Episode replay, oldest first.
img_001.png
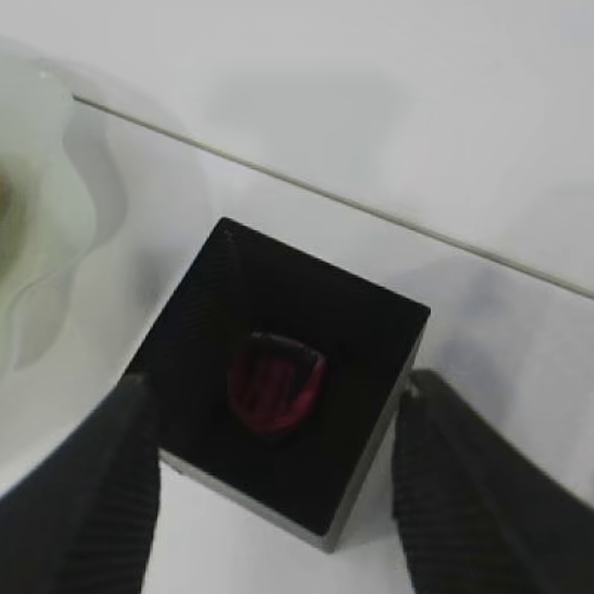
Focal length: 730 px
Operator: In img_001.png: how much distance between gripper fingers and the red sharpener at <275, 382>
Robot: 7in
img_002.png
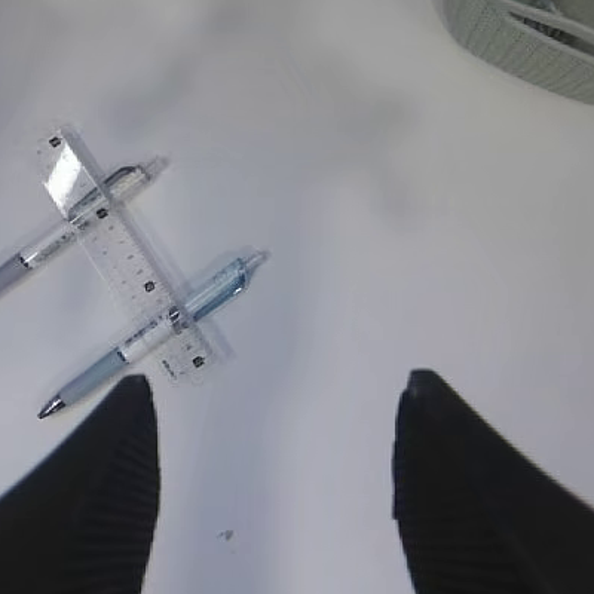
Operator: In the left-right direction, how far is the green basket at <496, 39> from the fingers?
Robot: 5in to the right
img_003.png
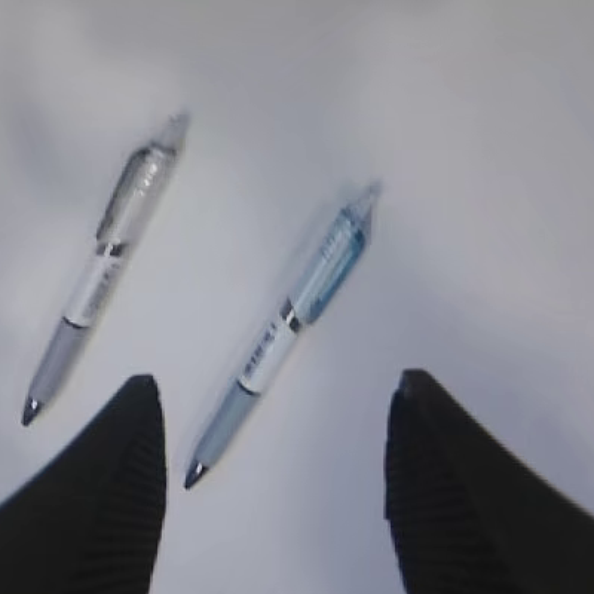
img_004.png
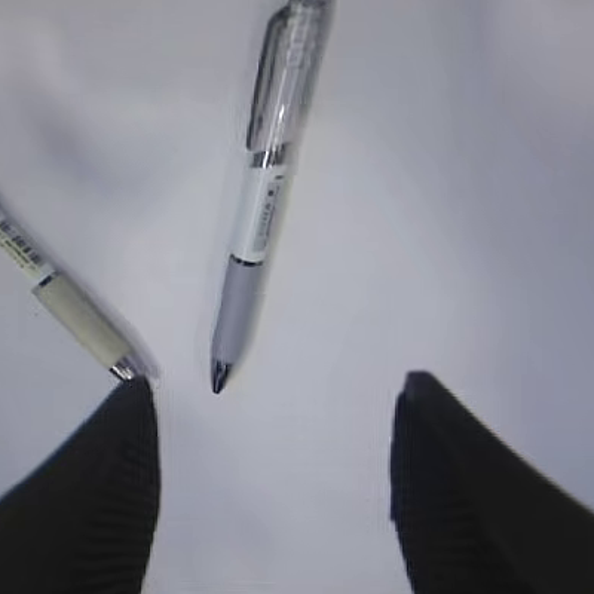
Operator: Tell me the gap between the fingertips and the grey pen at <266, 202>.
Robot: 5in
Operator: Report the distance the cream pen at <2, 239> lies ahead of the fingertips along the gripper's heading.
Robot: 5in
